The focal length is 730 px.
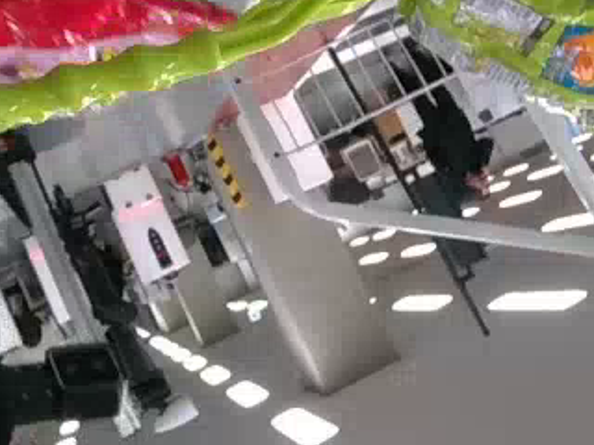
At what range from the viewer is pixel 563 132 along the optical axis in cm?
69.3

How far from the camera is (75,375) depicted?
0.469 m

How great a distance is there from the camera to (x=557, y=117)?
69.4cm

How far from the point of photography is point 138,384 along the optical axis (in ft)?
8.079

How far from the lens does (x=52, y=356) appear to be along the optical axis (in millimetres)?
480

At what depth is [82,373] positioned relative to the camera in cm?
47.3
